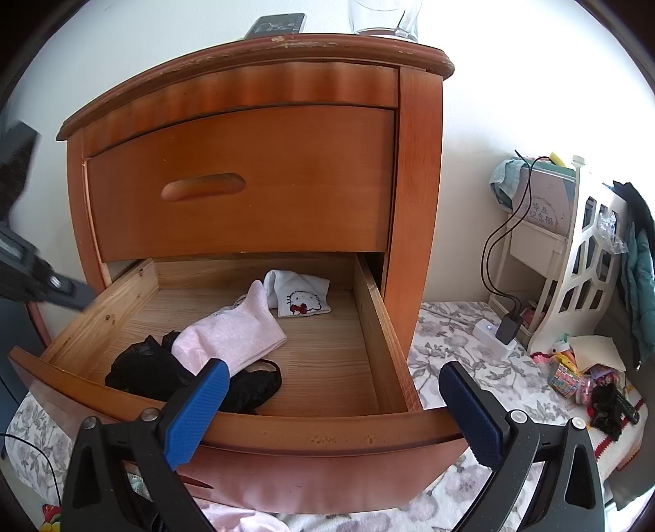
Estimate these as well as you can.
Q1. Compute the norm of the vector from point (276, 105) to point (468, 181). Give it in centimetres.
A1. 56.1 cm

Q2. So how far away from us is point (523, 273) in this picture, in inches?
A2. 26.0 in

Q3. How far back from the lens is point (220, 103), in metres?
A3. 0.172 m

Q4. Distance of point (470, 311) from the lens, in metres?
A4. 0.639 m

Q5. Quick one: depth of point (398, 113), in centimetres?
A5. 18.4 cm

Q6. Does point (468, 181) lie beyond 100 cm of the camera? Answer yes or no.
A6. no

